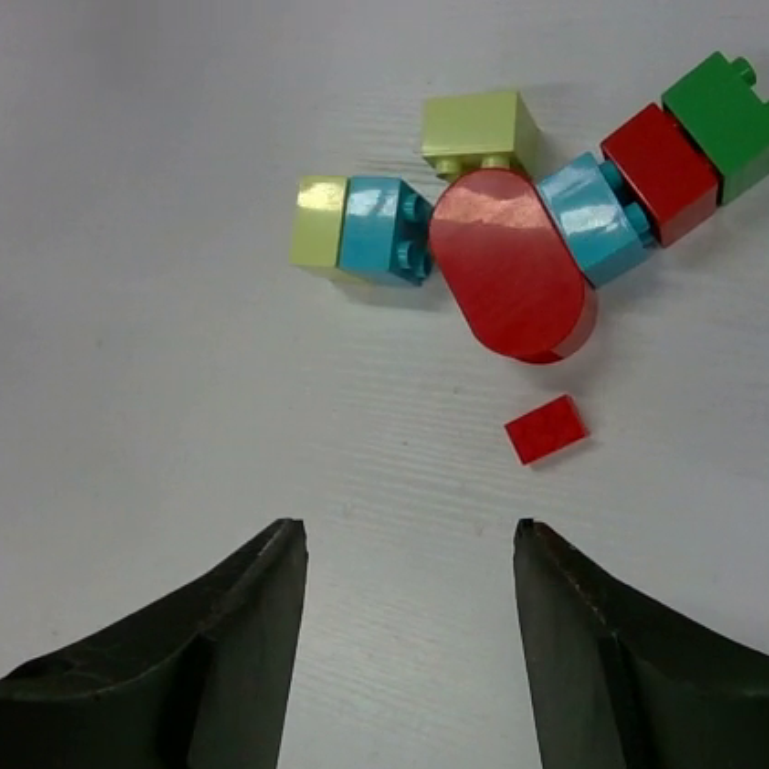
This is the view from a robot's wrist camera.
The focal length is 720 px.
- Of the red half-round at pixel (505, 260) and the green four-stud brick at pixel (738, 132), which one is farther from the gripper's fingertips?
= green four-stud brick
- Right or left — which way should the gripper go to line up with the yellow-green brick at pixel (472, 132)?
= right
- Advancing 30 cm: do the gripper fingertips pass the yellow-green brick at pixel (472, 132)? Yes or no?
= yes
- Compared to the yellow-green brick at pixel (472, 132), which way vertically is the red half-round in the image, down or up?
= down
